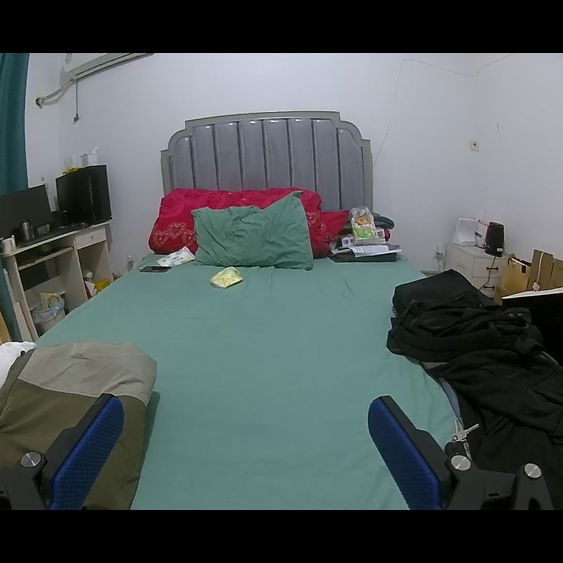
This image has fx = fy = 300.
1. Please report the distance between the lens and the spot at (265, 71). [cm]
I'd say 163.3 cm.
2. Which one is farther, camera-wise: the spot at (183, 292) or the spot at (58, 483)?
The spot at (183, 292), I'd say.
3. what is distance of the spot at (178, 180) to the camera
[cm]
The camera is 183.2 cm from the spot at (178, 180).
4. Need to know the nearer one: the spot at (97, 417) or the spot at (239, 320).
The spot at (97, 417), it seems.
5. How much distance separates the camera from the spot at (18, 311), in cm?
Looks like 113.6 cm.
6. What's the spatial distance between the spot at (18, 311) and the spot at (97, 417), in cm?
My estimate is 173.6 cm.
